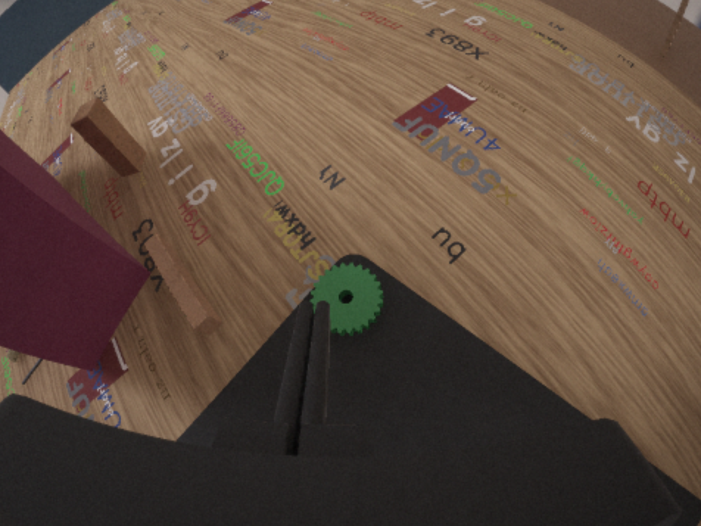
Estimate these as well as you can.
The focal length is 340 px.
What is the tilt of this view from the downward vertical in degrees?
24

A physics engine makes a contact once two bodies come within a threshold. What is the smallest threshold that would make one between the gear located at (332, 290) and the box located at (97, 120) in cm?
20.9

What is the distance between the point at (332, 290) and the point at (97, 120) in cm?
23.1

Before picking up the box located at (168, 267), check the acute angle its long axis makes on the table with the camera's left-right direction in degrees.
46

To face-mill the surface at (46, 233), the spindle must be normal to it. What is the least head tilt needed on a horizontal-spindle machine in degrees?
0

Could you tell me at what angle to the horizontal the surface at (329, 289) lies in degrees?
0

